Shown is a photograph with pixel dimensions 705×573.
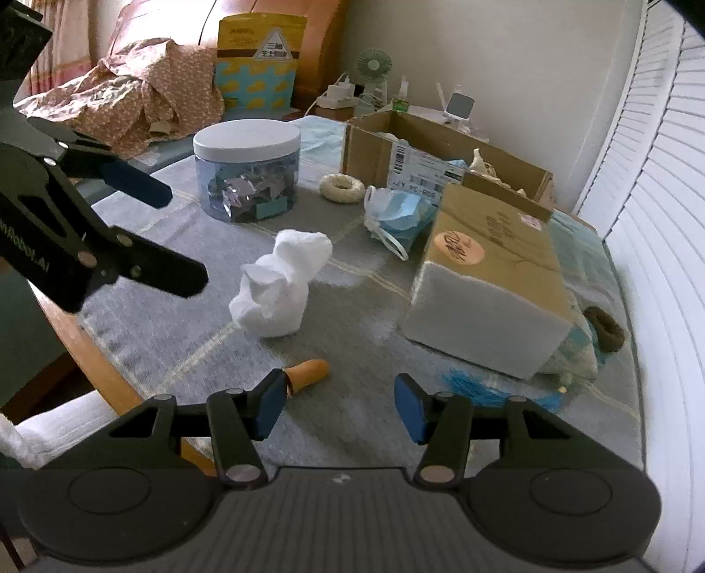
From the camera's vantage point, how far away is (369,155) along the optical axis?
0.319 metres

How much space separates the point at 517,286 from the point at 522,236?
0.064m

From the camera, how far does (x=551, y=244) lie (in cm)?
20.8

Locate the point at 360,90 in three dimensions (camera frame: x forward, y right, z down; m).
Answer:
(0.851, 0.060, -0.644)

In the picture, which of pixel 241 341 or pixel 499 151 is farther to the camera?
pixel 499 151

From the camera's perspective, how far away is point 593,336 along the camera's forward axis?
0.201m

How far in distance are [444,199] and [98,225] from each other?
21.7cm

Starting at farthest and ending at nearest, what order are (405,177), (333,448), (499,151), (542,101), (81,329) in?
(542,101) → (499,151) → (405,177) → (81,329) → (333,448)

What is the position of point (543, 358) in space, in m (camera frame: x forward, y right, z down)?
(0.172, 0.124, 0.034)

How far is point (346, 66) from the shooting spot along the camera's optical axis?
93.3cm

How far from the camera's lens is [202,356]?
0.581ft

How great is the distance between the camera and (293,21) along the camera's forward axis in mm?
676

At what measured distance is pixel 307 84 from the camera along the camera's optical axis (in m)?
0.847

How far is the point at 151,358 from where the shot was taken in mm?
170

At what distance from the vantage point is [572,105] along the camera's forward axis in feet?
2.150

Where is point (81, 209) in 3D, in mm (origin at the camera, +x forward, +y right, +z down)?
(91, -96, -35)

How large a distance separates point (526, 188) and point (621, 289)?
0.193 metres

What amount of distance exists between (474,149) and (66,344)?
47.0 cm

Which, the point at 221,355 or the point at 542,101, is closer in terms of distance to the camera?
the point at 221,355

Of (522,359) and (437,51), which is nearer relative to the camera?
(522,359)

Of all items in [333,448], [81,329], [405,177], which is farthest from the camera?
[405,177]

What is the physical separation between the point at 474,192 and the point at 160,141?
0.731 metres

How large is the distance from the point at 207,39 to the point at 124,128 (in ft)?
2.370
